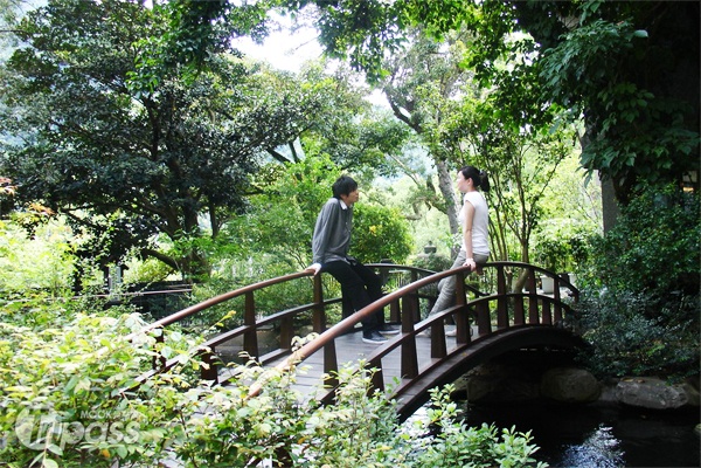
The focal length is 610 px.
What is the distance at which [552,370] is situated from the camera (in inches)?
331

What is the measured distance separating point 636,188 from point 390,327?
373cm

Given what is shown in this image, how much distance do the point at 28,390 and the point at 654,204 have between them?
7.53 meters

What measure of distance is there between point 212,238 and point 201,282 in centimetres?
116

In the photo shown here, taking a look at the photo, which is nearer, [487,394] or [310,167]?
[487,394]

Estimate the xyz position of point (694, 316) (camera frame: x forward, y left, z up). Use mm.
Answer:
(7586, -4298, -1029)

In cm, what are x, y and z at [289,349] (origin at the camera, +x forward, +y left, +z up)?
(600, 61, -114)

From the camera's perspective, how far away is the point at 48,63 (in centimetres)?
1337

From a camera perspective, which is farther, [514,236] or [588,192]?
[588,192]

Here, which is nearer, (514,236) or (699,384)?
(699,384)

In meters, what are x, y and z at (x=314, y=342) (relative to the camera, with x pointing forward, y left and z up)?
(3.89, 0.23, -0.69)

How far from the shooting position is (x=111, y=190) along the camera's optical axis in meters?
12.9

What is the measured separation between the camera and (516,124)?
417 inches

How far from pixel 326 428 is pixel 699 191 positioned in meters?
6.32

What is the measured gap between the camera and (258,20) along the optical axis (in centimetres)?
1164

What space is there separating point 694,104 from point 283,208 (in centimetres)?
686

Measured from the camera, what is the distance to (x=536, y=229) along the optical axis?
13414 millimetres

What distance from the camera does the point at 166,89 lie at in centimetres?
1316

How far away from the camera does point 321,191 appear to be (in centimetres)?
1170

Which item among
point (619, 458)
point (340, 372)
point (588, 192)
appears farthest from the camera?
point (588, 192)

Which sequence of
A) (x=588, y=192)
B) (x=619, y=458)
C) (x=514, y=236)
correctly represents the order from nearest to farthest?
1. (x=619, y=458)
2. (x=514, y=236)
3. (x=588, y=192)

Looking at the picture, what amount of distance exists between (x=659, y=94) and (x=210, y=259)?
7998 millimetres

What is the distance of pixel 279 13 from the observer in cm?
1124
